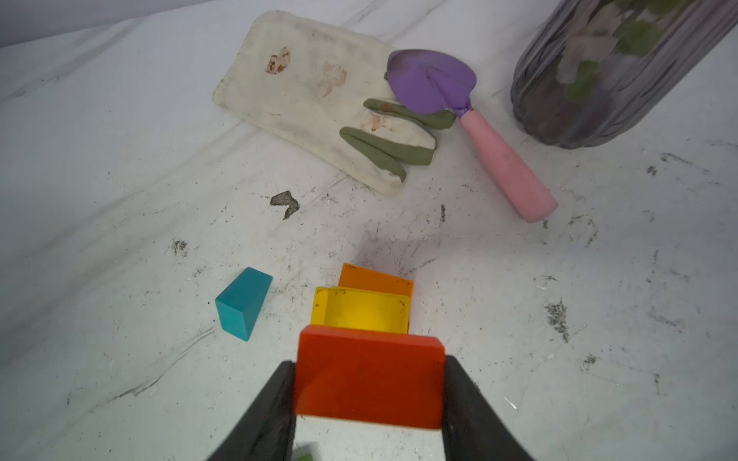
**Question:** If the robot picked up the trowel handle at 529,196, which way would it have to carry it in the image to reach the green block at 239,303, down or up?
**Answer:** Down

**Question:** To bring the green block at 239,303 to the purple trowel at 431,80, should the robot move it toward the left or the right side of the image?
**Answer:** Right

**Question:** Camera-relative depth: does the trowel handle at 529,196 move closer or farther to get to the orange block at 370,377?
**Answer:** Closer

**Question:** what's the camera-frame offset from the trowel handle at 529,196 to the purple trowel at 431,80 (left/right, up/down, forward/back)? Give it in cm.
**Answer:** Left: 7 cm; up: 10 cm; forward: 3 cm

